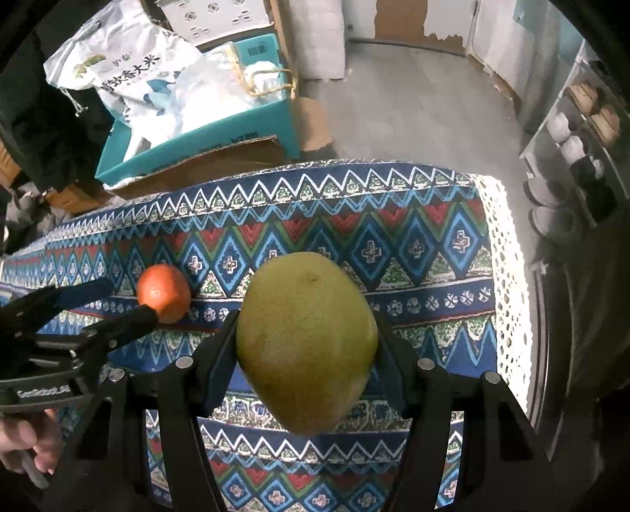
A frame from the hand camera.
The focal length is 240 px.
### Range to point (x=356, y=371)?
8.2 cm

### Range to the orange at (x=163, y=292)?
15.3 cm

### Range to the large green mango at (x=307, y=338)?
7.7 cm

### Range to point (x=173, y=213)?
19.4 cm

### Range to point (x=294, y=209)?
18.3 cm

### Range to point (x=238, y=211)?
18.7 cm

